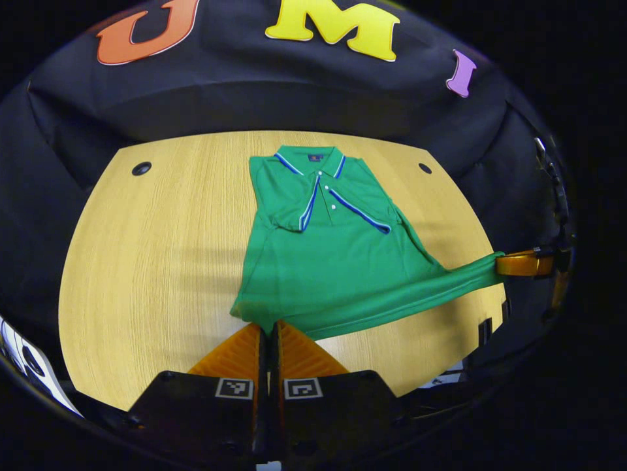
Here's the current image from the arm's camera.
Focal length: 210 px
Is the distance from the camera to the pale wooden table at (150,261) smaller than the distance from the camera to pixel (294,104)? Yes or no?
Yes
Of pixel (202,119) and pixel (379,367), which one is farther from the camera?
Pixel (202,119), by depth.
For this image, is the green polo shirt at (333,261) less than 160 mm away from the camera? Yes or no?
No
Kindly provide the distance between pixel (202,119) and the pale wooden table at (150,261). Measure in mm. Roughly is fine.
About 429 mm.
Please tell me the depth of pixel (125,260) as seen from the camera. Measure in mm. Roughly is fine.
Roughly 247 mm.
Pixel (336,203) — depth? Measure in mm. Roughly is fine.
Looks like 410 mm.
